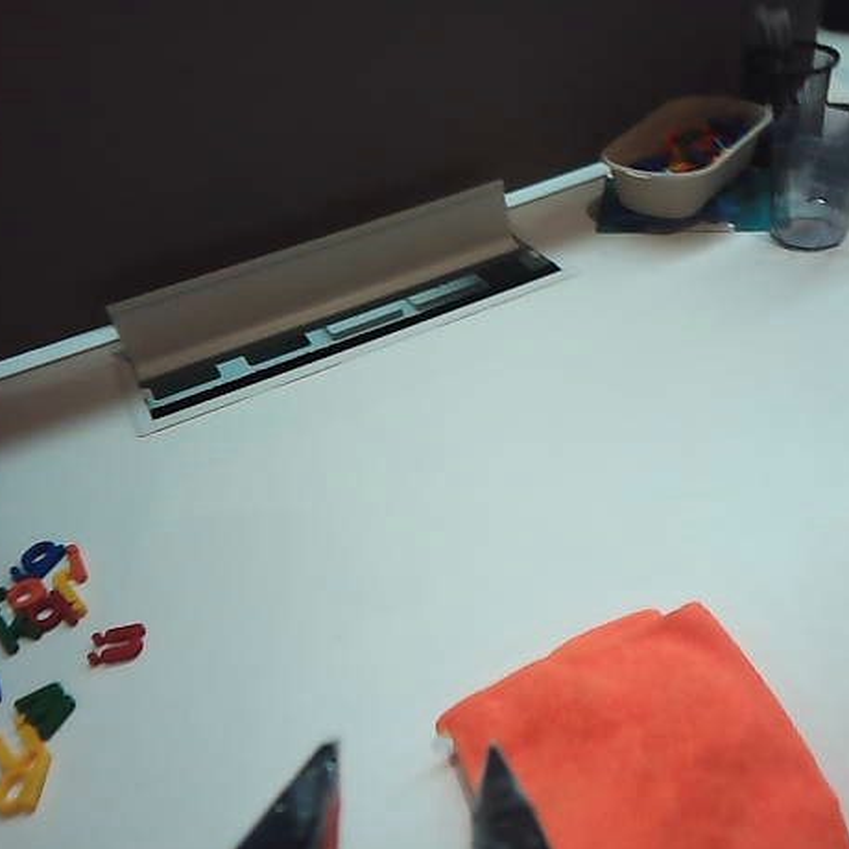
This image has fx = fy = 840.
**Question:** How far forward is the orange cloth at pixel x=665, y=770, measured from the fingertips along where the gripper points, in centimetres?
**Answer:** Looking down the gripper's axis, the fingertips are behind the orange cloth at pixel x=665, y=770 by 17.7 centimetres.

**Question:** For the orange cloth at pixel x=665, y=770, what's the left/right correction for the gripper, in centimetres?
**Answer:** For the fingers to line up with the orange cloth at pixel x=665, y=770, the hand should shift 8.0 centimetres to the right.

